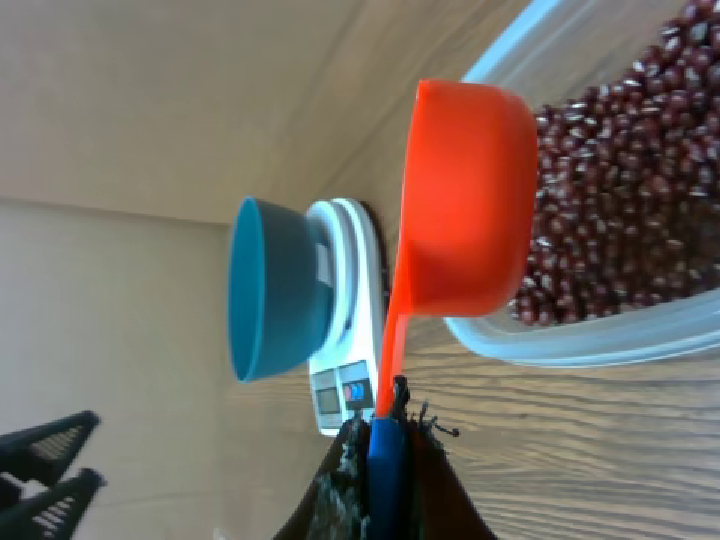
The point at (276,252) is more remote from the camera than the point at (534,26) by 0.223 m.
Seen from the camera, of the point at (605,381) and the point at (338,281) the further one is the point at (338,281).
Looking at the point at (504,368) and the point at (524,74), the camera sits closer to the point at (524,74).
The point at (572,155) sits 0.185 m from the camera.
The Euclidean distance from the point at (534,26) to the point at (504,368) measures 0.180 m.
